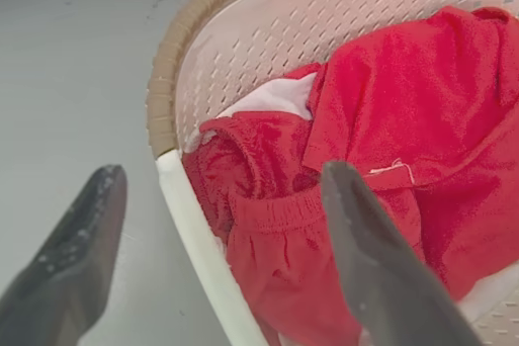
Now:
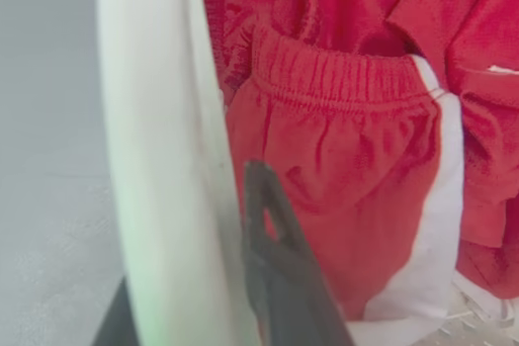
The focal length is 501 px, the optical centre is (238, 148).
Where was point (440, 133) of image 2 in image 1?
moved
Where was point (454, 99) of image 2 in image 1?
moved
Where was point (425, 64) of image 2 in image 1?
moved
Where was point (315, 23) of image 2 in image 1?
moved
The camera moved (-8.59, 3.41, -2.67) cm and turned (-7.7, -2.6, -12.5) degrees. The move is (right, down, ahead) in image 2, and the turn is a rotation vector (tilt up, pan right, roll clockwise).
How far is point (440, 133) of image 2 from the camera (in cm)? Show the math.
Same point in image 1: it moved, so can't triangulate
Depth ≈ 16.3 cm
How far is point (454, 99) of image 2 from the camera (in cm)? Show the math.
Same point in image 1: it moved, so can't triangulate
Depth ≈ 16.6 cm
